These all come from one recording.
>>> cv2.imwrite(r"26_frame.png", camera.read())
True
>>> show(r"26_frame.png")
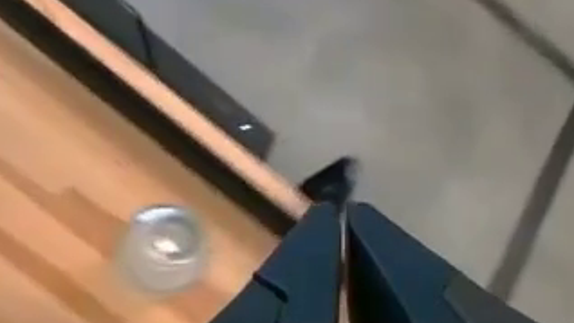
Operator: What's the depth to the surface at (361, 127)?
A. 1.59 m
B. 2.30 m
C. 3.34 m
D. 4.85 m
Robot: A
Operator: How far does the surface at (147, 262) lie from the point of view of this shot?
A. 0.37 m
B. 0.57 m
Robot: A
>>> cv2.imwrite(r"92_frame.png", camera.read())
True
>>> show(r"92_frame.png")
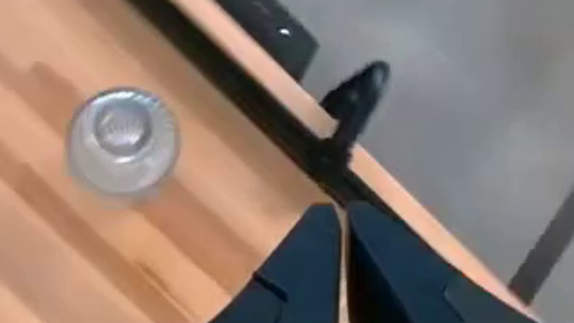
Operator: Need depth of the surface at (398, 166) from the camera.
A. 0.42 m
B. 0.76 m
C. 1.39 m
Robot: C
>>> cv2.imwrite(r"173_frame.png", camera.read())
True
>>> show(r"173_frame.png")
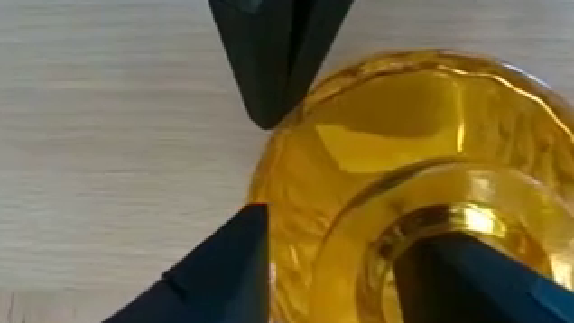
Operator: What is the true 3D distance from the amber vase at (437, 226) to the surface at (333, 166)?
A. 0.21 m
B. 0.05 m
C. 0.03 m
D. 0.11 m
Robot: C
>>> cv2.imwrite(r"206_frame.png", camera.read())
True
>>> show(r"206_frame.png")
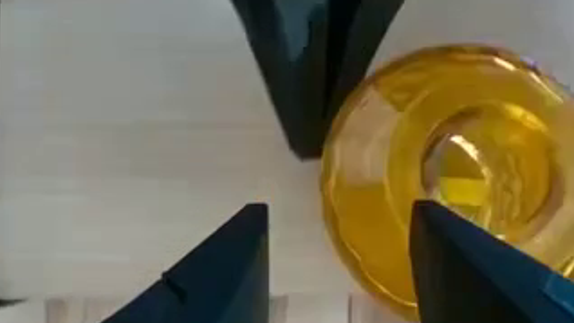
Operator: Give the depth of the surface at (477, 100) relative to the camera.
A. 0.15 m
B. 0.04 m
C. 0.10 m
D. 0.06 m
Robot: A
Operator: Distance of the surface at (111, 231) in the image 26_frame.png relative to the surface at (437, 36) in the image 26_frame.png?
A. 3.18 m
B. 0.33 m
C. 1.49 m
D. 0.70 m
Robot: C
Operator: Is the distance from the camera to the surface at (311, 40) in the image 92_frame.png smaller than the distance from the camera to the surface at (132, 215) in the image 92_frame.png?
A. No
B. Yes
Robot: A
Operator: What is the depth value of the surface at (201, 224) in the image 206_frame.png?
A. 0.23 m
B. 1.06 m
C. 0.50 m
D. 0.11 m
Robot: A
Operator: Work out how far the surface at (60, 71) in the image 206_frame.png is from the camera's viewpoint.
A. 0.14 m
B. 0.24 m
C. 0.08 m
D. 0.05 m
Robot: B
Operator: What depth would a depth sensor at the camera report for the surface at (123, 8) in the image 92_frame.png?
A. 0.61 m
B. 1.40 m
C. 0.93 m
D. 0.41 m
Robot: D
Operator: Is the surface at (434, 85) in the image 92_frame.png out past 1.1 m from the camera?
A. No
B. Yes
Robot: B
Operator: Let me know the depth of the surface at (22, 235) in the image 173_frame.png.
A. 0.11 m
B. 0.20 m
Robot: B
